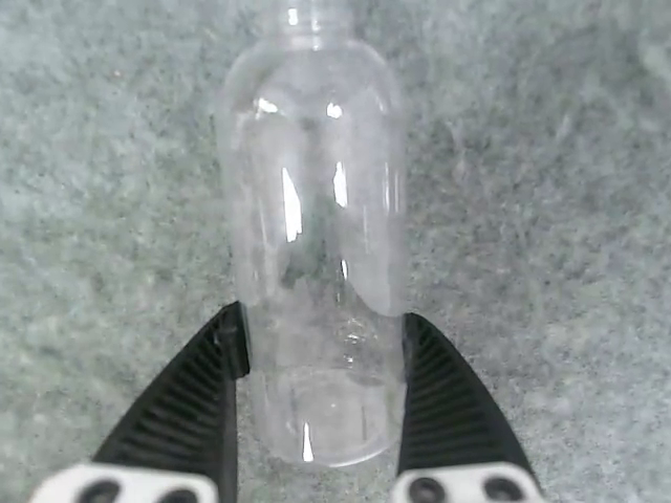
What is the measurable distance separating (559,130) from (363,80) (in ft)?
0.187

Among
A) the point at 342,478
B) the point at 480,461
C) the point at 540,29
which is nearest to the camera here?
the point at 480,461

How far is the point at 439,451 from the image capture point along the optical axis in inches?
3.38

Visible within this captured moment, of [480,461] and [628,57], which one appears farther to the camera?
[628,57]

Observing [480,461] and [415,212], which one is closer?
[480,461]

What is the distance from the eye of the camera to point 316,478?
0.167 m

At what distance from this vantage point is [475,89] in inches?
5.05

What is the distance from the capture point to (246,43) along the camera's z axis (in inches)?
4.83

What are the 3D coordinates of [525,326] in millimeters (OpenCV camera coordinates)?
(57, 23, 149)

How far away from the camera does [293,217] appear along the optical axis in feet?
0.420

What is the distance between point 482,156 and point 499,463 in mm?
83

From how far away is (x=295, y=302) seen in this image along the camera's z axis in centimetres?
13.6

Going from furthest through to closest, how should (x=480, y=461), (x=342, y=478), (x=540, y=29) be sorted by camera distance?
(x=342, y=478) > (x=540, y=29) > (x=480, y=461)

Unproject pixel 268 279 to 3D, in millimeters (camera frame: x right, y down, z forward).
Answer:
(-22, 8, 135)

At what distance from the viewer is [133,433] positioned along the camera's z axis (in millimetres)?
86

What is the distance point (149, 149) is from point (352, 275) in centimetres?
6.6

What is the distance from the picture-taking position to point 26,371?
5.79 inches

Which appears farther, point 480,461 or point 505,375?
point 505,375

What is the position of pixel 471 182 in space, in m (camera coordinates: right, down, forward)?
(0.036, -0.020, 0.135)

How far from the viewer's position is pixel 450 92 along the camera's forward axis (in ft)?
0.420

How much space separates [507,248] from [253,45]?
0.299 ft

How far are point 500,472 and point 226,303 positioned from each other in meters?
0.091

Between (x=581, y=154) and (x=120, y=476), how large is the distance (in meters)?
0.134
